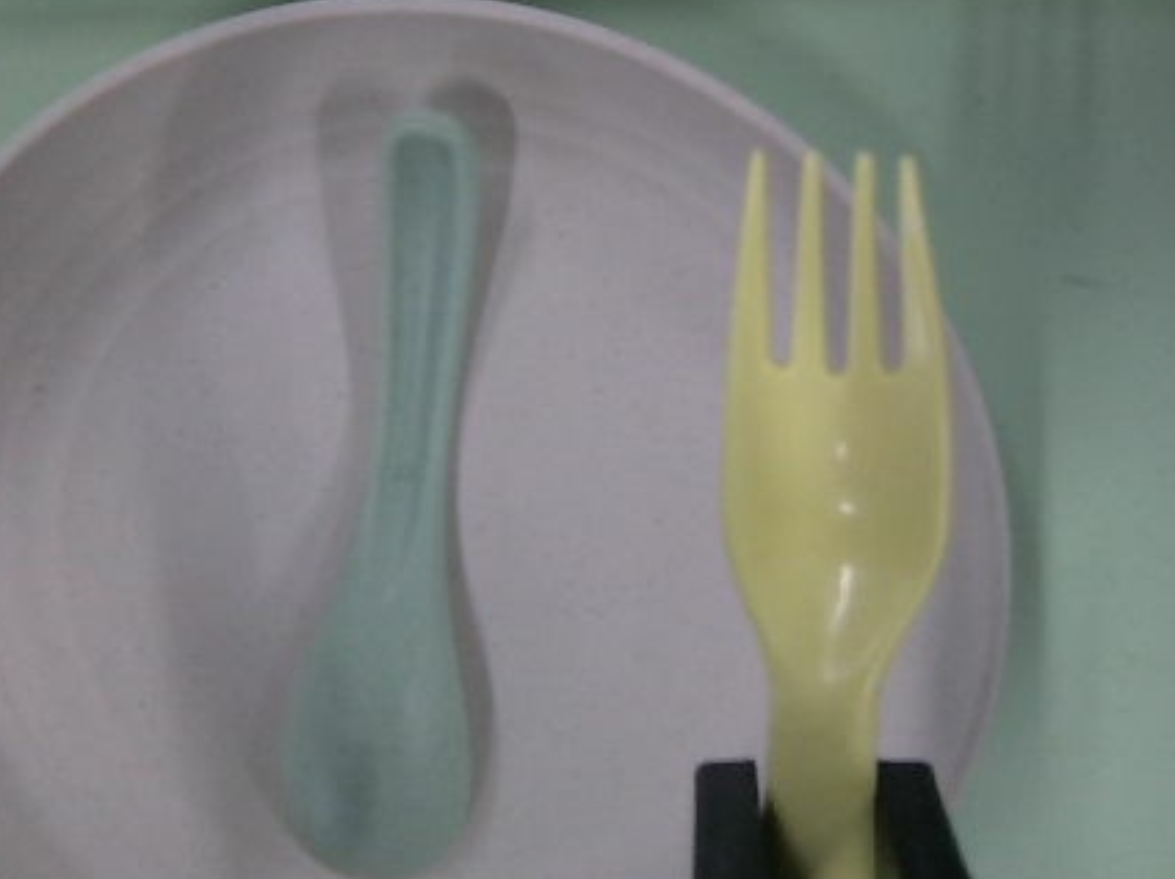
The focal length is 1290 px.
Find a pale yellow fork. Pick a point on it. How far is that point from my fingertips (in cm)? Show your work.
Where the fingertips would meet: at (813, 844), depth ≈ 16.0 cm
Pale yellow fork: at (839, 449), depth ≈ 15.4 cm
Forward = object depth - fingertip depth = 15.4 - 16.0 = -0.6 cm
Right of the fingertips ≈ 0.3 cm
Down from the fingertips ≈ -5.0 cm
Distance = √(forward² + right² + down²) = √((-0.6)² + 0.3² + (-5.0)²) = 5.0 cm
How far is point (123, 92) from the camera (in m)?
0.210
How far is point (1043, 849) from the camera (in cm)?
27.1
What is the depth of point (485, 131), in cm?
23.1
